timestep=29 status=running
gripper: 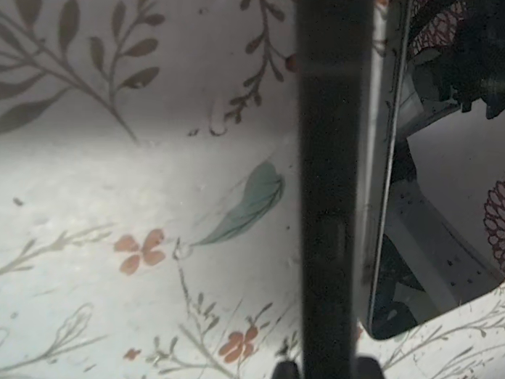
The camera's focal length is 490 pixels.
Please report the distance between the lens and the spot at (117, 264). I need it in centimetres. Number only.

12.9

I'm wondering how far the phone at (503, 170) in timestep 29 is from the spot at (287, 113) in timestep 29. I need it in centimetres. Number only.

8.5

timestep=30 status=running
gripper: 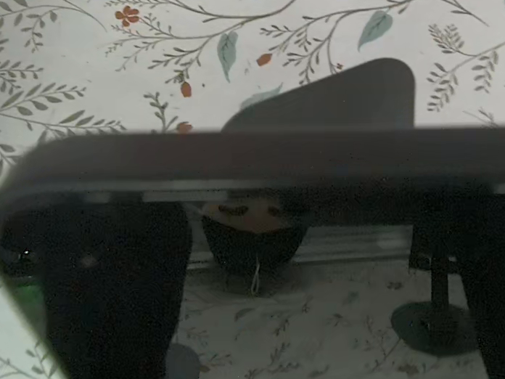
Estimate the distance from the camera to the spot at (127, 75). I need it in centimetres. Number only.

31.5

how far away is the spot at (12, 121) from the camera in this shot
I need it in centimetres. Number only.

31.5

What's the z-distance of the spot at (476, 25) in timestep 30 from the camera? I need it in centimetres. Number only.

29.8

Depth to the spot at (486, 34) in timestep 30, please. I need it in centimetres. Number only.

29.6

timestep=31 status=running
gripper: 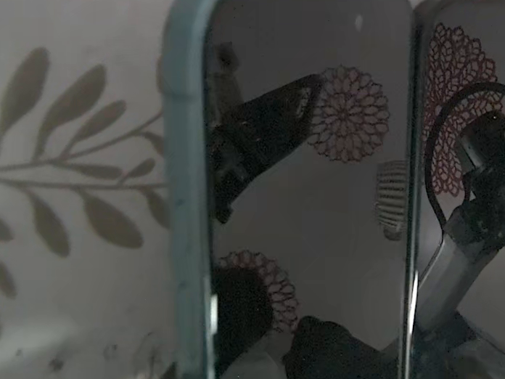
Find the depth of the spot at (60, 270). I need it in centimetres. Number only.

10.0

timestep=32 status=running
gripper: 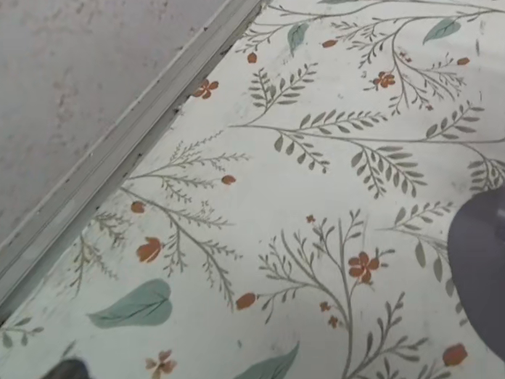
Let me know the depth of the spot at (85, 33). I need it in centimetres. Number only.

31.6

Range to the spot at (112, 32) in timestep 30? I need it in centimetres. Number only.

32.4

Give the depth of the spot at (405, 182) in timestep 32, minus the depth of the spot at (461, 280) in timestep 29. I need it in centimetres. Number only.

4.9

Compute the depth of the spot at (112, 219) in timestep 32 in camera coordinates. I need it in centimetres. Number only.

25.2

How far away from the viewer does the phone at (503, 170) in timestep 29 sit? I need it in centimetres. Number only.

15.8

